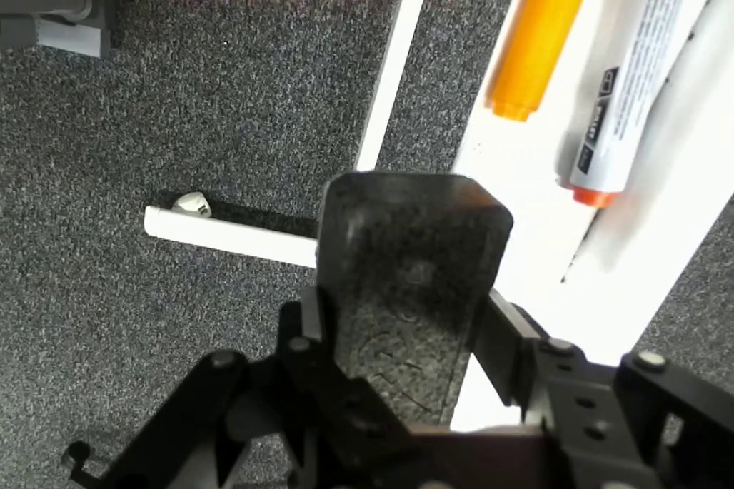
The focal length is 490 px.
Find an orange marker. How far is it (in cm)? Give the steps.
Position in the image: (533, 61)
Edges: (505, 44), (556, 64)
Apparent size = √((556 - 505)² + (64 - 44)²) = 55 px
Real size ≈ 1.9 cm
Depth = focal length · real size / apparent size = 490 · 1.9 / 55 = 16.9 cm
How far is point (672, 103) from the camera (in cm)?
16.6
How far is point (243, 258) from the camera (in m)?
1.09
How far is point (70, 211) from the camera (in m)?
1.04
